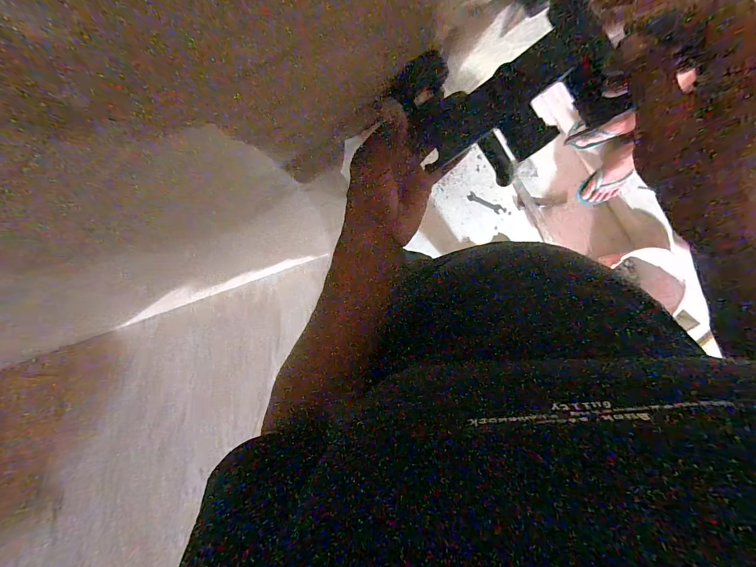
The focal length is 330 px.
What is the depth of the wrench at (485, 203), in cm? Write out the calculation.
Edges: (468, 194), (504, 212)
Real size across the view ≈ 16.2 cm
Size in the image = sqrt((504 - 468)^2 + (212 - 194)^2) = 40 px
Distance from the camera = focal length * real size / size in the image = 330 * 16.2 / 40 = 133.7 cm
